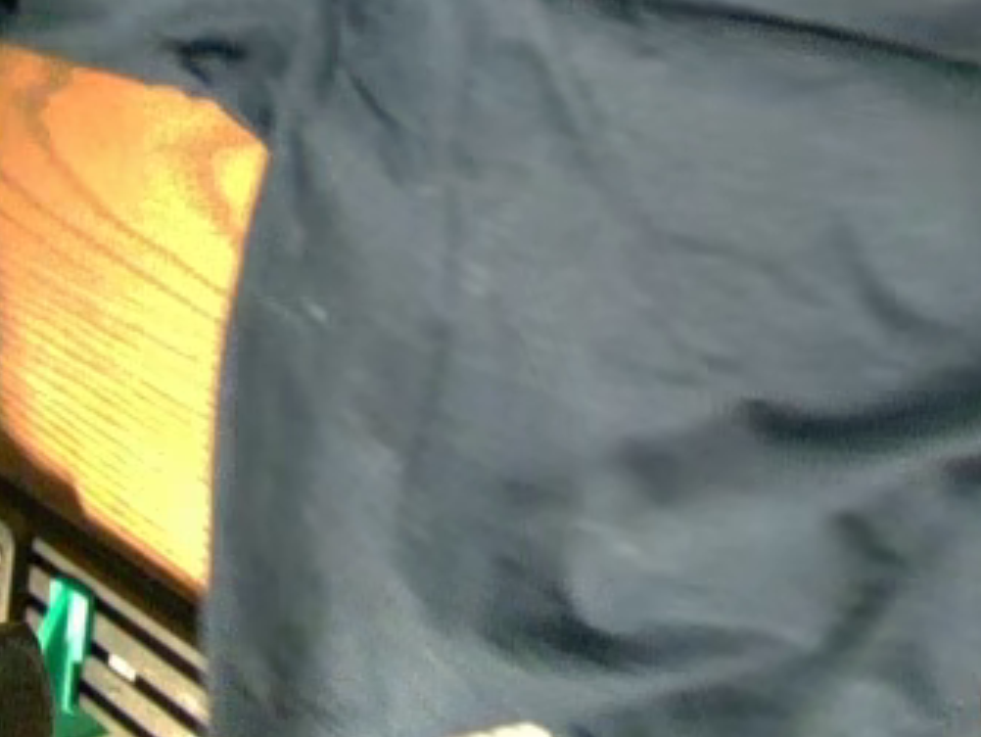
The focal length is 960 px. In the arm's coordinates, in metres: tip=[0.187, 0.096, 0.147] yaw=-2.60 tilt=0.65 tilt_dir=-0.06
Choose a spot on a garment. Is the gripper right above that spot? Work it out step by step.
Garment: pixel (856, 236)
Spot straight below the gripper: (862, 453)
Error right in the image: about -0.004 m
Error up in the image: about 0.051 m
Image right, in the arm's axes = (cos(yaw), sin(yaw)) = (cos(-2.60), sin(-2.60)) = (-0.857, -0.516)
Image up, in the arm's axes = (-sin(yaw), cos(yaw)) = (0.516, -0.857)
Move = error right * image right + error up * image up = -0.004 * (-0.857, -0.516) + 0.051 * (0.516, -0.857) = (0.030, -0.042) m
Goal = tip + move = (0.187, 0.096) + (0.030, -0.042) = (0.217, 0.054) m
Distance to move = sqrt(0.030^2 + (-0.042)^2) = 0.052 m
Lined up (within 0.02 m)? 0.052 >= 0.02, so no
